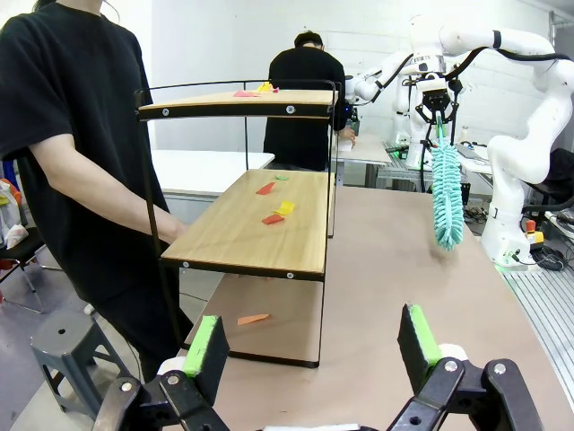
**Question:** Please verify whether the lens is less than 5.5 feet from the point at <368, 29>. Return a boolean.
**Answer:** False

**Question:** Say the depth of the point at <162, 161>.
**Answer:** 4.9 feet, roughly.

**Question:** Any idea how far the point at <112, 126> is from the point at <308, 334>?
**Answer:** roughly 1.7 feet

